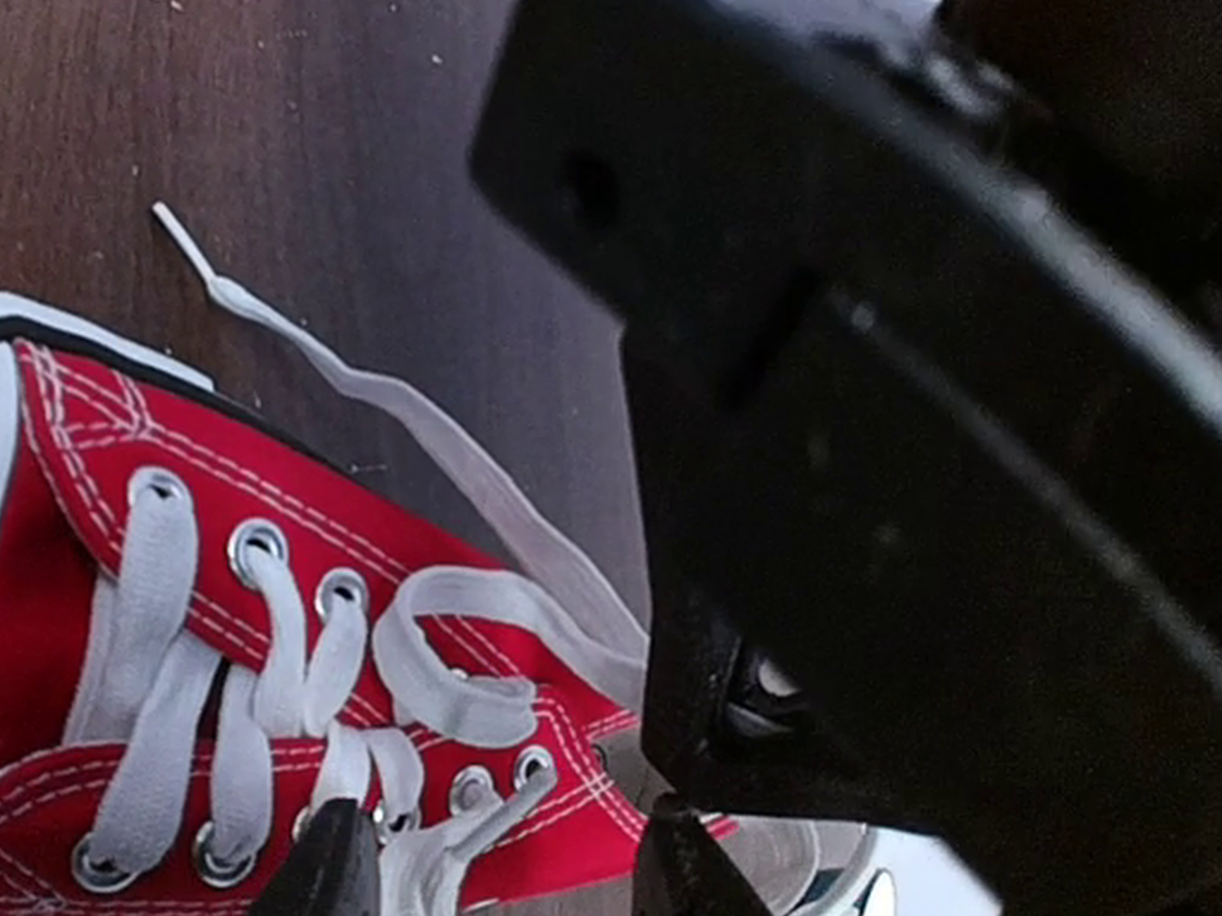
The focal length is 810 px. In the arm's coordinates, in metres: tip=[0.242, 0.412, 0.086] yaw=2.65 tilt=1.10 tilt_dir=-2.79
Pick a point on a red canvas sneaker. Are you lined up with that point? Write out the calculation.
Red canvas sneaker: at (32, 608)
Where the gripper would land if lowered straight down: (195, 768)
Error right in the image ≈ -0.050 m
Error up in the image ≈ 0.027 m
Image right, in the arm's axes = (cos(yaw), sin(yaw)) = (cos(2.65), sin(2.65)) = (-0.882, 0.472)
Image up, in the arm's axes = (-sin(yaw), cos(yaw)) = (-0.472, -0.882)
Move = error right * image right + error up * image up = -0.050 * (-0.882, 0.472) + 0.027 * (-0.472, -0.882) = (0.031, -0.047) m
Goal = tip + move = (0.242, 0.412) + (0.031, -0.047) = (0.273, 0.365) m
Distance to move = sqrt(0.031^2 + (-0.047)^2) = 0.056 m
Lined up (within 0.02 m)? 0.056 >= 0.02, so no
